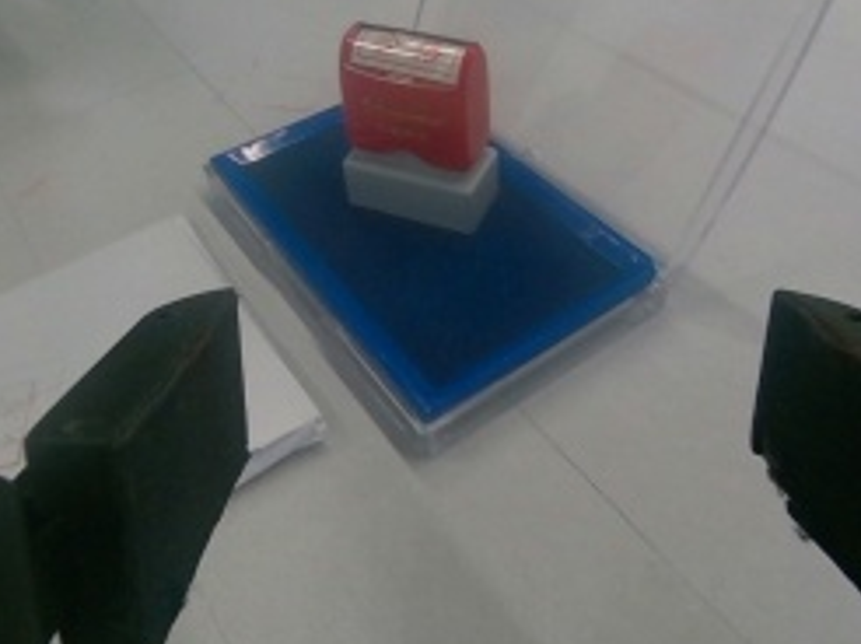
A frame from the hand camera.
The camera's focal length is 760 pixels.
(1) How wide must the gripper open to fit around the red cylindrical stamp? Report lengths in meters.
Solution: 0.042
